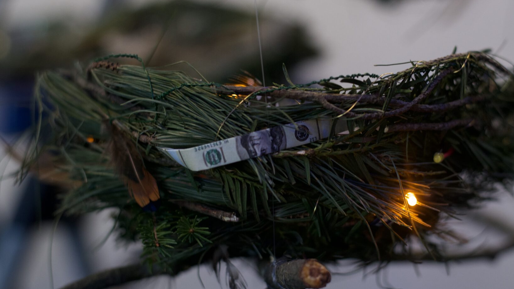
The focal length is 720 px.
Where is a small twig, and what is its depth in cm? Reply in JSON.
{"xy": [97, 285], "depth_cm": 64.8}
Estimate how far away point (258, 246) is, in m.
0.65
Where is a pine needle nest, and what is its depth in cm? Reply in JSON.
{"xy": [287, 188], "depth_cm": 58.9}
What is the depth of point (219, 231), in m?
0.62
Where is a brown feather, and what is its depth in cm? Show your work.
Pixel: (131, 168)
Opposite edges: (106, 122), (150, 202)
Size in pixels = sqrt((150 - 106)^2 + (202 - 122)^2) = 91 px
Actual size ≈ 7.9 cm
Depth = focal length * actual size / size in pixels = 720 * 7.9 / 91 = 62.5 cm
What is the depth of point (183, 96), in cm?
58.6
